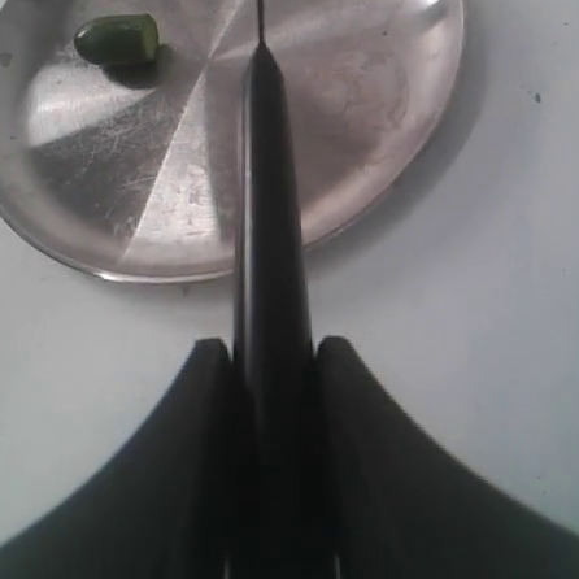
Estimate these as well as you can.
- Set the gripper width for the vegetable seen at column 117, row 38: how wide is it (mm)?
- The vegetable seen at column 117, row 38: about 27 millimeters.
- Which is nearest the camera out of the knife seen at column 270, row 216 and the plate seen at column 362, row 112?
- The knife is closer.
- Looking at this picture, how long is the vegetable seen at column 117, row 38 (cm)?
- About 4.6 centimeters.
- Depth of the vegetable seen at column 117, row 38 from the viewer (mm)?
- Roughly 340 millimeters.
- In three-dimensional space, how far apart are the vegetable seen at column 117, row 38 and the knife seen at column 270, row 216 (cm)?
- I get 24.8 centimeters.
